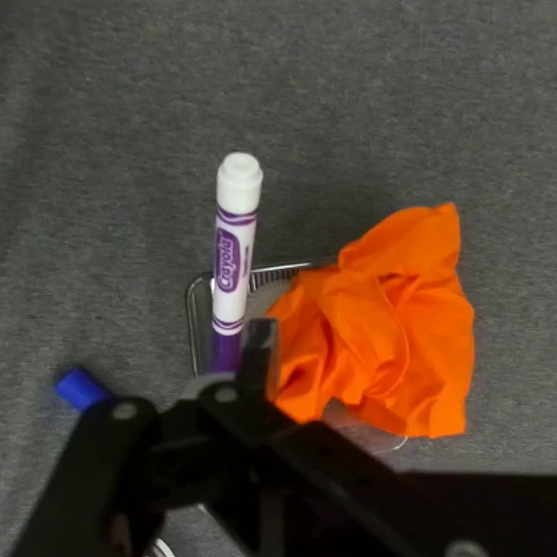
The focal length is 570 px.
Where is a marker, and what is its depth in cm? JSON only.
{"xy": [239, 172], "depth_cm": 19.0}
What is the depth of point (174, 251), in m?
0.32
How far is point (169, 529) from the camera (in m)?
0.34
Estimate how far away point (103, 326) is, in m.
0.31
